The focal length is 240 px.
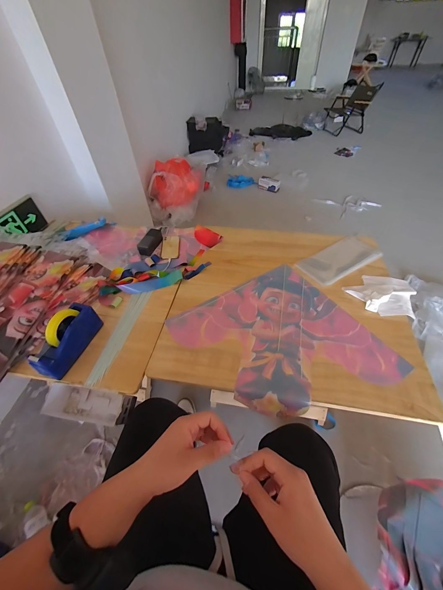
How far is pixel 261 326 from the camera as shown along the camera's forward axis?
0.770m

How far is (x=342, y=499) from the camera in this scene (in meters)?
0.848

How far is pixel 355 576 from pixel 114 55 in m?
2.582

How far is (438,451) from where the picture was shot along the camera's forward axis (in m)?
0.941

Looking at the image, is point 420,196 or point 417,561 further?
point 420,196

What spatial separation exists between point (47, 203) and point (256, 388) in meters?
1.284

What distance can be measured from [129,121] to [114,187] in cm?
95.9

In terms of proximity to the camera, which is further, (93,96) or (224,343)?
(93,96)

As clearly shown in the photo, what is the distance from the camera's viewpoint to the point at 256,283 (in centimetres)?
89.3

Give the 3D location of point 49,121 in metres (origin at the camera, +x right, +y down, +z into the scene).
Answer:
(-0.815, -0.821, 1.138)

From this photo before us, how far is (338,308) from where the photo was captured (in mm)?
808

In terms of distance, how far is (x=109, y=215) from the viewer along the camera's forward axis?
1514mm

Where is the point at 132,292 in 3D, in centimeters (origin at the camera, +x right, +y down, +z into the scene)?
(-32.2, -0.8, 87.0)

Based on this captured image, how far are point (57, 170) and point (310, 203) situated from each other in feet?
6.242

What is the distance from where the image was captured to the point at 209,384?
0.657 metres

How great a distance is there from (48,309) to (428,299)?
72.42 inches

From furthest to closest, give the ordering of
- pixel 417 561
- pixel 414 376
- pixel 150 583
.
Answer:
pixel 414 376
pixel 417 561
pixel 150 583

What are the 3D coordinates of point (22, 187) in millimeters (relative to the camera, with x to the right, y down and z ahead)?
(-859, -465, 1037)

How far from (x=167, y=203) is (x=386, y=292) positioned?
69.80 inches

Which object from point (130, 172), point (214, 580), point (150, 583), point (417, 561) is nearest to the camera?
point (150, 583)

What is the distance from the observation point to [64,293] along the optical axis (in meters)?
0.838

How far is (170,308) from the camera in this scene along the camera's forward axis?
838 millimetres

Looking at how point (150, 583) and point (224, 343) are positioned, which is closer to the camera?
point (150, 583)
